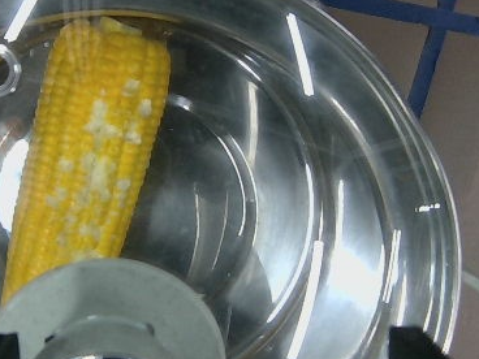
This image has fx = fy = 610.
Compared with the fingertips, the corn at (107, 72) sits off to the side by 3.1 centimetres left.
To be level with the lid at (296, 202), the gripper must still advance 12.6 centimetres.
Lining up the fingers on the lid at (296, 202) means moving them 5.4 centimetres right and 0.7 centimetres up.
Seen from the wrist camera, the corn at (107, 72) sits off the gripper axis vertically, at 6.9 centimetres up.
